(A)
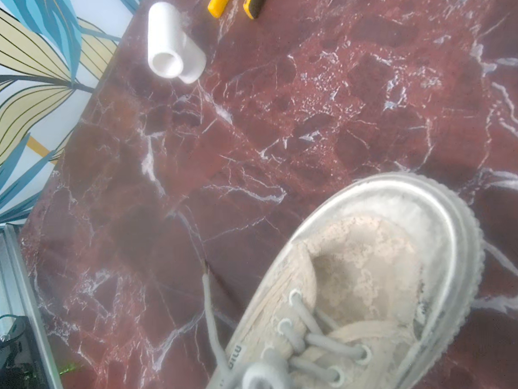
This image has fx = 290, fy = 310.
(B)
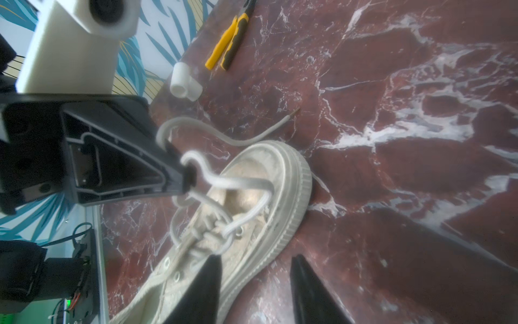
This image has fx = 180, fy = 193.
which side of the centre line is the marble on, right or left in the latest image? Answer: right
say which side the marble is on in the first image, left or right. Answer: right
